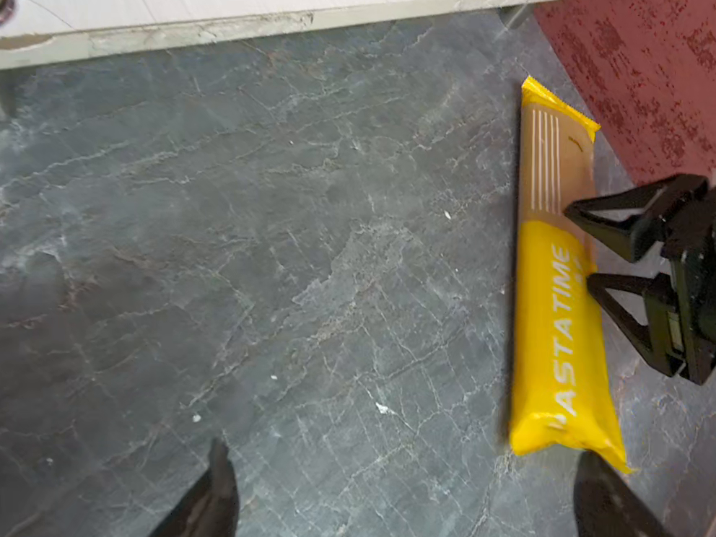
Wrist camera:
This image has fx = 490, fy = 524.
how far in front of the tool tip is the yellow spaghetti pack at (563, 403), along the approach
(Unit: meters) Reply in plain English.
Counting only the direction the gripper points, the yellow spaghetti pack at (563, 403) is ahead of the jaw tips by 0.15 m.
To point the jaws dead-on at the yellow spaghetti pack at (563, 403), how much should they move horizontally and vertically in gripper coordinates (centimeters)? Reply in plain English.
The alignment correction needed for the yellow spaghetti pack at (563, 403) in gripper coordinates is 10 cm to the right and 15 cm down.
